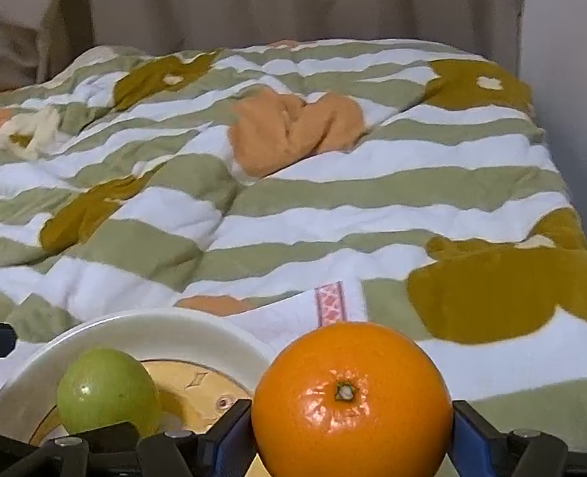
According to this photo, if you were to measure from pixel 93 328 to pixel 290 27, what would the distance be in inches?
44.57

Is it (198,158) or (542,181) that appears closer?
(542,181)

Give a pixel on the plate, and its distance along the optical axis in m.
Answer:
(206, 331), 0.271 m

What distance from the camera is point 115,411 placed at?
0.225 meters

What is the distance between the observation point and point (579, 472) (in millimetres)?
76

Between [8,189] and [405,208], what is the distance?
0.682 meters

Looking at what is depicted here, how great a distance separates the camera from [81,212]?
70.0cm

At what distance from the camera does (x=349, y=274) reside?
508mm

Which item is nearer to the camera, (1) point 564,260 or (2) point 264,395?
(2) point 264,395

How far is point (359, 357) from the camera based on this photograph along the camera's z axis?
0.118m

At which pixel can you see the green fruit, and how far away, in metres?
(108, 392), 0.227 metres

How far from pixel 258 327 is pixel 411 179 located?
1.403ft

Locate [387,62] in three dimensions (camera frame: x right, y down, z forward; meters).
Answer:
(0.185, -0.364, 0.979)

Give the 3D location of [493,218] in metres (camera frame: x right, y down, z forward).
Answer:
(0.253, -0.029, 0.606)

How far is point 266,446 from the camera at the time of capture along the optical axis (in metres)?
0.117

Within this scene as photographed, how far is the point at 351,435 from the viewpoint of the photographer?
0.107m

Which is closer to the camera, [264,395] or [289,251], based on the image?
[264,395]

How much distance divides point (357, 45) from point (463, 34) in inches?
13.61

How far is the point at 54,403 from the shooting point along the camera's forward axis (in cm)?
26.8
